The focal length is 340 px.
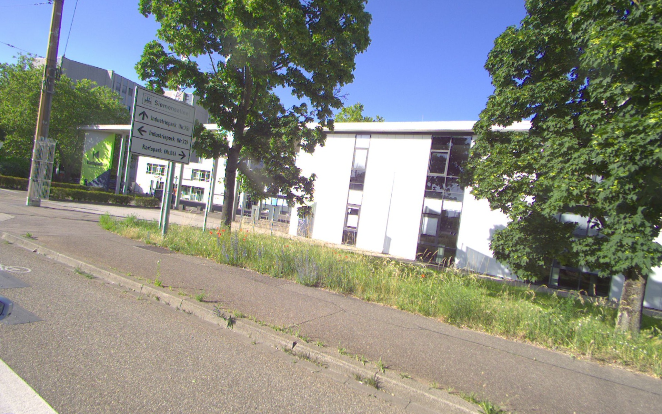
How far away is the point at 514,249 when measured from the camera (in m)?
8.10

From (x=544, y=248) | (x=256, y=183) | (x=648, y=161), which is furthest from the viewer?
(x=256, y=183)

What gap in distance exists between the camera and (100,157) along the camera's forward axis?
44288 mm

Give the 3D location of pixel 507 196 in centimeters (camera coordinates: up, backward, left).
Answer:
(45, -809, -417)

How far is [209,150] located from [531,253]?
11509 millimetres

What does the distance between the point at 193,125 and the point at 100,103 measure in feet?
144

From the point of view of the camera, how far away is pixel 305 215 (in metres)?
13.9

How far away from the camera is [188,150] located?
35.5 feet

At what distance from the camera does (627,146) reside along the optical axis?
4369 mm

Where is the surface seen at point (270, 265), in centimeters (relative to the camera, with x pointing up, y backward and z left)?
(-108, -777, 141)

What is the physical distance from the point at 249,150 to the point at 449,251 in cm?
1284

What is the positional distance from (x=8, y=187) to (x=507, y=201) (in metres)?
42.7

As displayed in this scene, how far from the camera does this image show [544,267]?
7.85m

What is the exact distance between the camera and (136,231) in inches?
507

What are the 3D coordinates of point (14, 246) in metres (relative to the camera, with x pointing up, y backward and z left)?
(-0.67, -7.86, 7.34)

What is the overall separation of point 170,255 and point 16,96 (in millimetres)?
54299

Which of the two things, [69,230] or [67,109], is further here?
[67,109]

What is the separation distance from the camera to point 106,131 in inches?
1706

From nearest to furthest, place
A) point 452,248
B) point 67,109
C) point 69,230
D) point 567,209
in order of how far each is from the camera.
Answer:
1. point 567,209
2. point 69,230
3. point 452,248
4. point 67,109

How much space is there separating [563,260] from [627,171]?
5887 mm

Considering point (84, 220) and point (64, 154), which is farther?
point (64, 154)

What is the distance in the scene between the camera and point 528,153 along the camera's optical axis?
29.9 ft
